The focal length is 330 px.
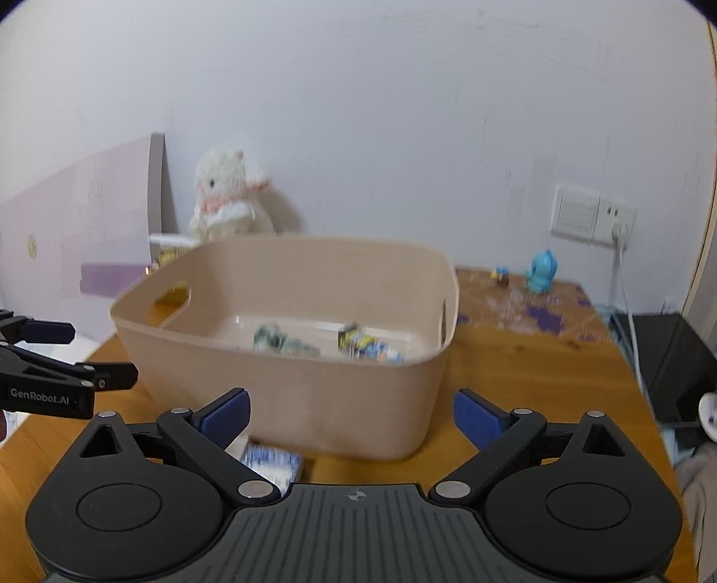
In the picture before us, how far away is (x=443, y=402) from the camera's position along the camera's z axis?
0.32m

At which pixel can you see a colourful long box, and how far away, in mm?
(368, 348), 353 mm

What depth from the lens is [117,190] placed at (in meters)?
0.61

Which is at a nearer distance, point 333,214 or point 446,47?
point 446,47

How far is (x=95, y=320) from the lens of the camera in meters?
0.79

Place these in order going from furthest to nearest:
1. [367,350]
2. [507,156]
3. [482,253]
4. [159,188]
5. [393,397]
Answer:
[159,188] > [482,253] > [507,156] > [367,350] > [393,397]

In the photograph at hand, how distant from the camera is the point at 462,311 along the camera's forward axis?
0.46 meters

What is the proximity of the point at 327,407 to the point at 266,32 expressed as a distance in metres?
0.64

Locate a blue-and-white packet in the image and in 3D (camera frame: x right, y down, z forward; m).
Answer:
[271, 462], at (-0.063, 0.113, 0.236)

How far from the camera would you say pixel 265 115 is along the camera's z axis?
531 millimetres

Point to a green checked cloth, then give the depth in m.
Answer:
(274, 339), 0.346 m

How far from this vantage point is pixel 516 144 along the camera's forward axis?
0.46 metres

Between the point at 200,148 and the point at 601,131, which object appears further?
the point at 200,148

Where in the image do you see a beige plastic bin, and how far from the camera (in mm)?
(287, 386), 208 mm

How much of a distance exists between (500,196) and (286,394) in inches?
19.24

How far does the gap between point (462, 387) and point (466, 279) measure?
0.876 feet

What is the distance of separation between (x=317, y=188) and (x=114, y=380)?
502 mm

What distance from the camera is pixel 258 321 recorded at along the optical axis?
437mm

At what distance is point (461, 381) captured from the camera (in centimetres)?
34.1

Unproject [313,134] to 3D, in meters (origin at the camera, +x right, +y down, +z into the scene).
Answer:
(-0.073, -0.322, 0.534)

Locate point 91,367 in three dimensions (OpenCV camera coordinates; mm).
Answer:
(-162, 32, 159)
